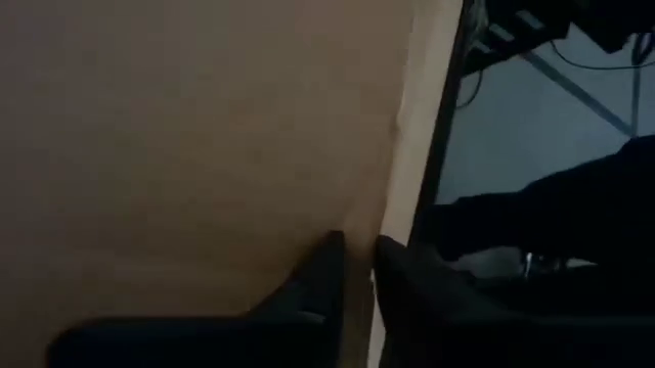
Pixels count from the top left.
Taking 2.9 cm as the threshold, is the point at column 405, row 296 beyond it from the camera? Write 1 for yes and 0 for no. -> 1
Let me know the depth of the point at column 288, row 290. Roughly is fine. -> Around 7 cm
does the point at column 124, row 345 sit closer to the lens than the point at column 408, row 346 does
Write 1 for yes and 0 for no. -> 1
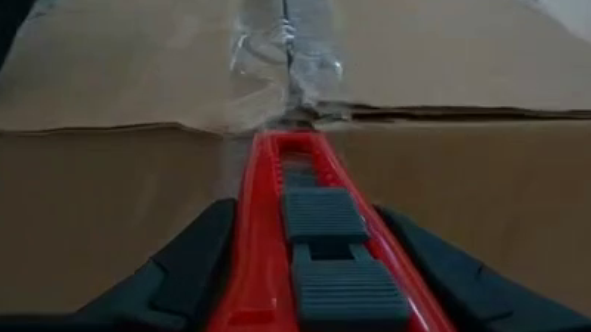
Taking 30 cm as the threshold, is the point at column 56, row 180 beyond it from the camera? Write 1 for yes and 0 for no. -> 0
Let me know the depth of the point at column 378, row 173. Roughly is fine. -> Around 19 cm
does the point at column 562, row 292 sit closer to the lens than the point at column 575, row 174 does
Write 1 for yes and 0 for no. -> 0
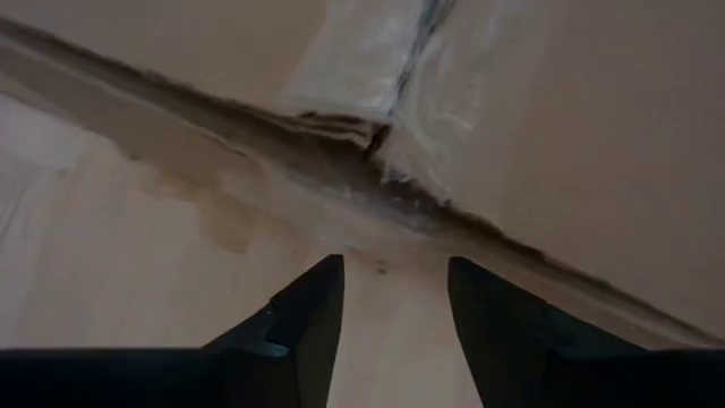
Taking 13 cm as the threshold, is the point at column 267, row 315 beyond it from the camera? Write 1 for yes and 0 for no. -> 0
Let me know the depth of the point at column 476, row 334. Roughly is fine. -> Around 9 cm
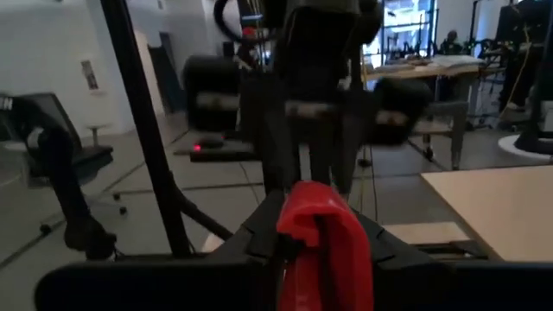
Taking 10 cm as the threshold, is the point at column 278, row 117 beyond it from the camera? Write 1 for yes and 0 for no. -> 1
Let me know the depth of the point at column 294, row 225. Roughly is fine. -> Around 7 cm
